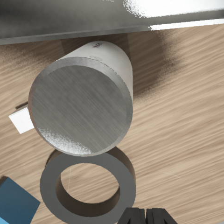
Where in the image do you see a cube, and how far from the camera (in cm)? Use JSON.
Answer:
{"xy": [21, 119], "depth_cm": 26.9}

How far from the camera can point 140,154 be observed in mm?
300

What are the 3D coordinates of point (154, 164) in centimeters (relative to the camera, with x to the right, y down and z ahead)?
(5.1, 6.3, 30.3)

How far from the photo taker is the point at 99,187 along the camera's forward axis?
0.320 meters

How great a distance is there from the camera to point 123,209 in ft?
0.984

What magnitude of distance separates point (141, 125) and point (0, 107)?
161 mm

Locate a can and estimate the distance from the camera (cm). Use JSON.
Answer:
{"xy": [84, 100], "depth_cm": 15.2}

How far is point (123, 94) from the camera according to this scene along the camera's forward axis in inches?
5.86

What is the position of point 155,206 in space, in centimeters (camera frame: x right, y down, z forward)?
(5.7, 12.3, 32.5)

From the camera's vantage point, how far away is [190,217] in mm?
327

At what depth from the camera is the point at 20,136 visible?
0.994ft

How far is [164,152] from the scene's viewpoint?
29.6 cm

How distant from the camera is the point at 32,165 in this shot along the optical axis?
1.037 ft
